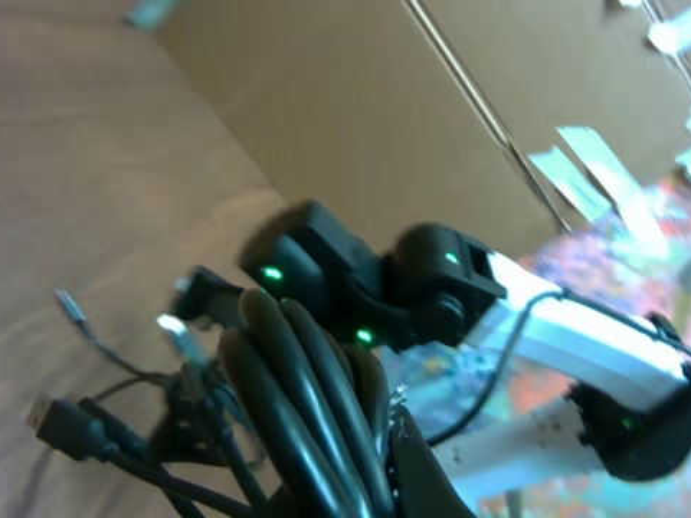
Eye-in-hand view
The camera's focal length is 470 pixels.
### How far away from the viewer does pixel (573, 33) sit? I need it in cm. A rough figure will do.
79 cm

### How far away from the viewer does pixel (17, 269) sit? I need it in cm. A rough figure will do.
48 cm

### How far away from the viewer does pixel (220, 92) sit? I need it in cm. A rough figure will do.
96 cm

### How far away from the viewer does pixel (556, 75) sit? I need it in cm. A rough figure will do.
82 cm

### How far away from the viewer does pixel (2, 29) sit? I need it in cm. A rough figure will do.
64 cm

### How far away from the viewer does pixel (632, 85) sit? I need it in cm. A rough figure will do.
80 cm

